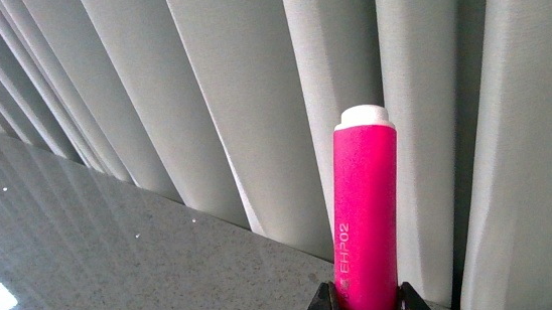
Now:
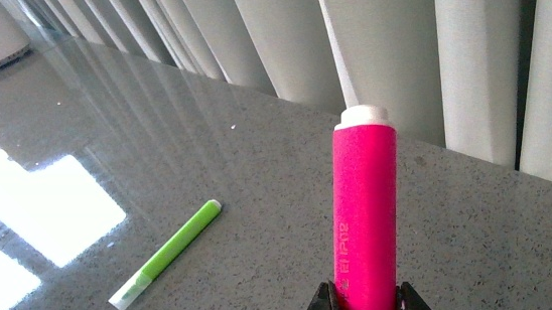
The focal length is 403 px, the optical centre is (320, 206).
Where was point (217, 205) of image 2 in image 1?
out of view
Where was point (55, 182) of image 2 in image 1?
out of view
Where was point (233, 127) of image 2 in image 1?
[137, 236]
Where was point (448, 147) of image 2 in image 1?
hidden
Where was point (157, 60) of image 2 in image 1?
[63, 156]
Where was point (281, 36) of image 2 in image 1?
[186, 155]
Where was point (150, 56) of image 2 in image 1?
[55, 151]
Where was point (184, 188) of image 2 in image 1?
[79, 305]
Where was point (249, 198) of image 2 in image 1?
out of view
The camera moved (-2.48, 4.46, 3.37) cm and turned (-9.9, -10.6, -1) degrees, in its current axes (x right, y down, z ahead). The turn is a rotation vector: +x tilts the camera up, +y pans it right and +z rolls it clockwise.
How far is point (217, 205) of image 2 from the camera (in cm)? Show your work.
Match in image 1: out of view, so can't triangulate
Depth ≈ 39.6 cm
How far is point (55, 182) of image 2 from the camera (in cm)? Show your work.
Match in image 1: out of view, so can't triangulate
Depth ≈ 55.7 cm
